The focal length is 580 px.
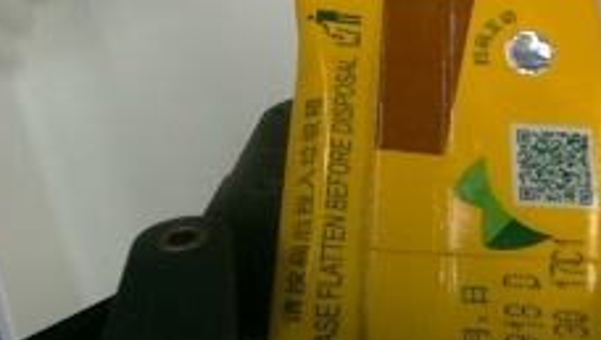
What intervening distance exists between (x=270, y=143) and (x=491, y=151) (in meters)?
0.03

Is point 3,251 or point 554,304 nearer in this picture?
point 554,304

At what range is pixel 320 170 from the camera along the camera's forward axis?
78 mm

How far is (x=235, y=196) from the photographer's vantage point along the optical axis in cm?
8.0

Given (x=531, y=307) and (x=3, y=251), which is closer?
(x=531, y=307)

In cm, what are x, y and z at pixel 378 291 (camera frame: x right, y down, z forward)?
(1.0, 1.5, 7.2)

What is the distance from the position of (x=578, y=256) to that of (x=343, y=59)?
0.04 meters

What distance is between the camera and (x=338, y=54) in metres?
0.08

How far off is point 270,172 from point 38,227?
231 millimetres

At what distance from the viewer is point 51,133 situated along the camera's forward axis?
0.30 metres

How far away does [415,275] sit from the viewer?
7.1 centimetres

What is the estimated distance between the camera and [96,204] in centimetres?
29.0

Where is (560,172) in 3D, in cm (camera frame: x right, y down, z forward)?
(3.4, 0.0, 7.1)

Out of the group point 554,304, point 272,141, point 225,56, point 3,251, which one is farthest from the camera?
point 225,56

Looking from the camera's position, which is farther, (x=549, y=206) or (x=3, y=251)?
(x=3, y=251)

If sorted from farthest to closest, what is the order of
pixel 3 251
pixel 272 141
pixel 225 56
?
pixel 225 56 > pixel 3 251 > pixel 272 141

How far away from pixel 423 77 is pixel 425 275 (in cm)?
2.6

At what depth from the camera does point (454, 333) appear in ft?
0.23

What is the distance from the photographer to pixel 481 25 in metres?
0.08

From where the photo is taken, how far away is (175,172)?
0.28m

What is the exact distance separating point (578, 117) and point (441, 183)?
21 mm

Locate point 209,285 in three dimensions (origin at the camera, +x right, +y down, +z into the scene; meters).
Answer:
(-0.010, 0.012, 0.066)

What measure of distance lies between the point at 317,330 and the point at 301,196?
0.02 metres
